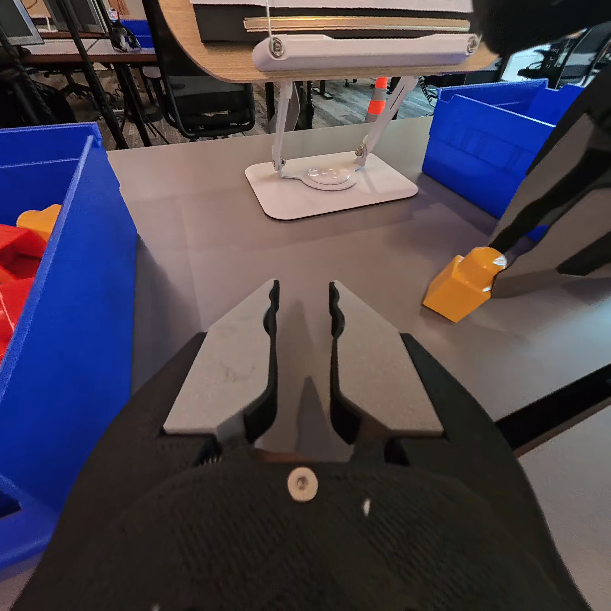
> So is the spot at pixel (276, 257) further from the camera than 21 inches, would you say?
No
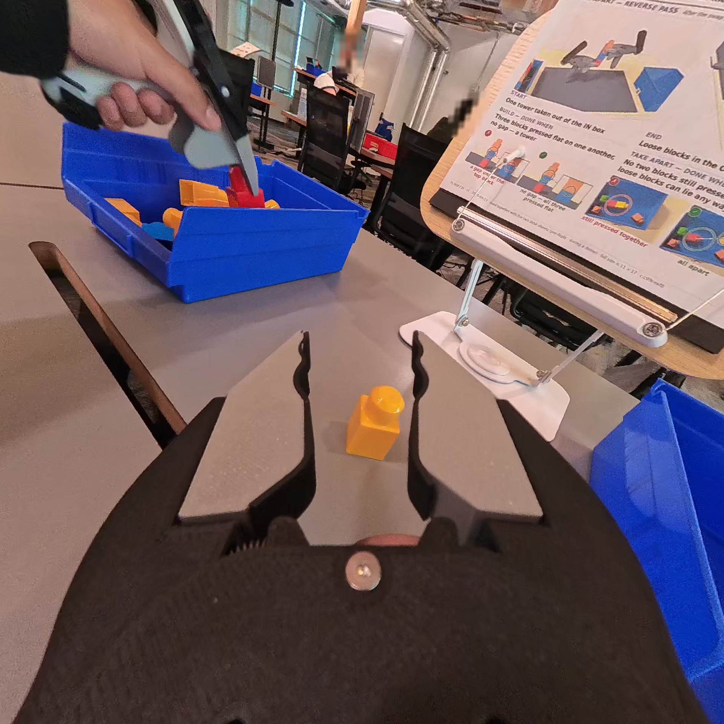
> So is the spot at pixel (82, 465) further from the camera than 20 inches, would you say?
No
